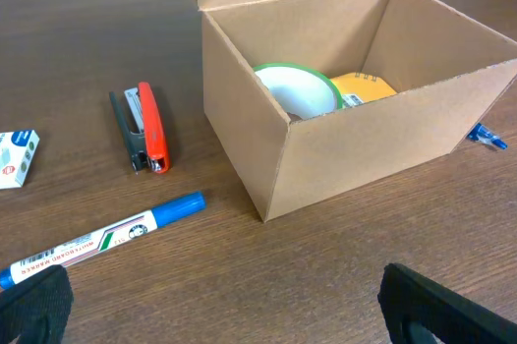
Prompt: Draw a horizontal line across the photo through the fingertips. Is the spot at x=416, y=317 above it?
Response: no

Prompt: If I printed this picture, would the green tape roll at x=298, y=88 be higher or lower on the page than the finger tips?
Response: higher

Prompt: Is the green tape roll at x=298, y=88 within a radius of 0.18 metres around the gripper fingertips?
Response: no

